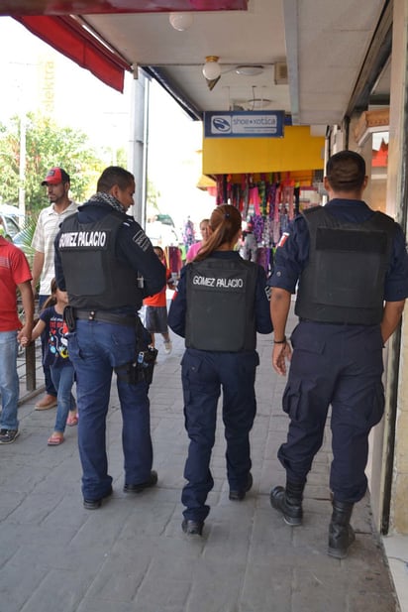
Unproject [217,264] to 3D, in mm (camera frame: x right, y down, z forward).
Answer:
(74, -230, 3676)

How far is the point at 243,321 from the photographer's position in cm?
367

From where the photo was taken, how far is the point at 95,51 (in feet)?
23.2

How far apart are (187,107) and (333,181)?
953 cm

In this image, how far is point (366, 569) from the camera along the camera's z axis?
3.33 meters

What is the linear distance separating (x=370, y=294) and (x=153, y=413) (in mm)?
3195

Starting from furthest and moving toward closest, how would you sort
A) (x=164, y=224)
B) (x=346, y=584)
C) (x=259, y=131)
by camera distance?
(x=164, y=224) → (x=259, y=131) → (x=346, y=584)

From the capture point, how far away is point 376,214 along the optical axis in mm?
3406

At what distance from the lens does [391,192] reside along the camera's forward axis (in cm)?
372

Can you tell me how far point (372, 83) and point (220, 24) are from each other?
2.18m

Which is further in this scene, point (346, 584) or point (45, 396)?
point (45, 396)

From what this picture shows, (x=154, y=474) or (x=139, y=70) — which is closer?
(x=154, y=474)

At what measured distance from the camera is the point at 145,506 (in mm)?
4051

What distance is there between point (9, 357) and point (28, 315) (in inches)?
14.0

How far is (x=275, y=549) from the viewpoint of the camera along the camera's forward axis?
3.53 m

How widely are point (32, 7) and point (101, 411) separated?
2352mm

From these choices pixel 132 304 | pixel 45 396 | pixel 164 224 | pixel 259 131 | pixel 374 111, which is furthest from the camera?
pixel 164 224

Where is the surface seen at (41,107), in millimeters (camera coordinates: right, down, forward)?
(-9487, -11534, 38656)

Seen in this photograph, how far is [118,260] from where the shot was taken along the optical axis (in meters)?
3.93

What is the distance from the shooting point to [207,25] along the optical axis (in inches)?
287

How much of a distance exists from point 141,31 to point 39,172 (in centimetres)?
2772

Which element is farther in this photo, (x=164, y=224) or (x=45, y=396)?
(x=164, y=224)

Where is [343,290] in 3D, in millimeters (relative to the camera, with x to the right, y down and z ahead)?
(705, -80, 3363)
